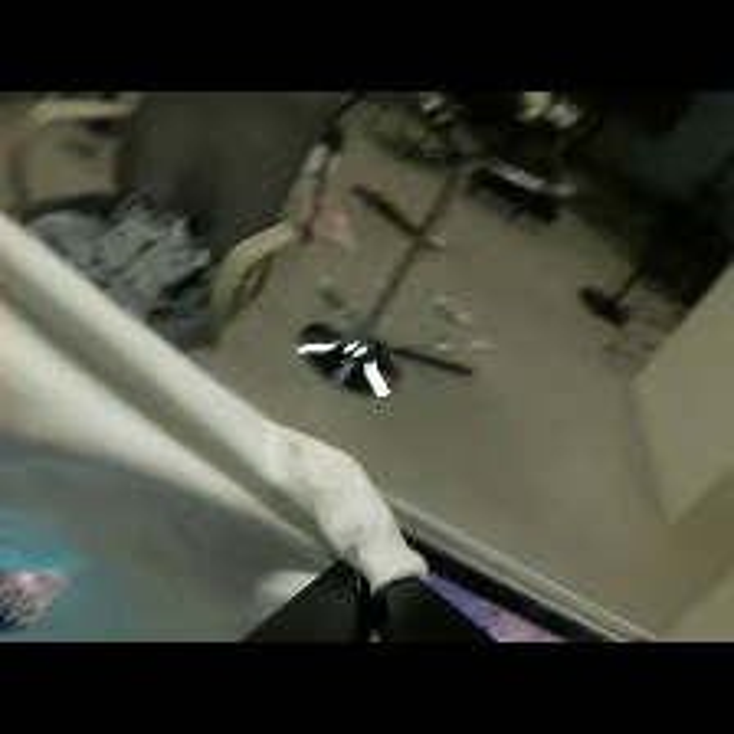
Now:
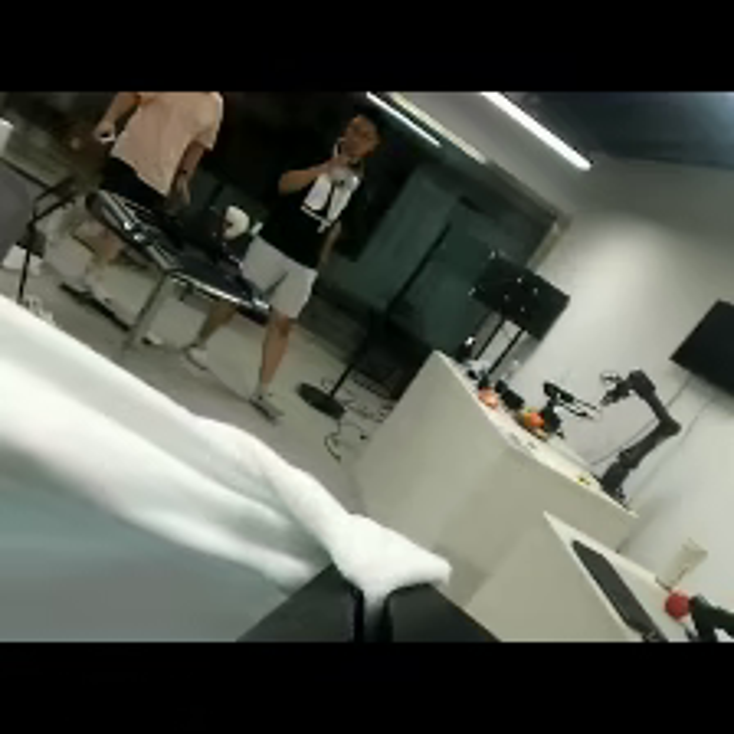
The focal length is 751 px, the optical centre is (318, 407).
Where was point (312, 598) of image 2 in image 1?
on the gripper
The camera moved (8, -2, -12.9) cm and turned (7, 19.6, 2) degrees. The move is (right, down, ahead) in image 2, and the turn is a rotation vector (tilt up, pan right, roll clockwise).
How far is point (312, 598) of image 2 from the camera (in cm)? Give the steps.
Match in image 1: it moves with the camera, so can't triangulate
Depth by eye ≈ 15.7 cm
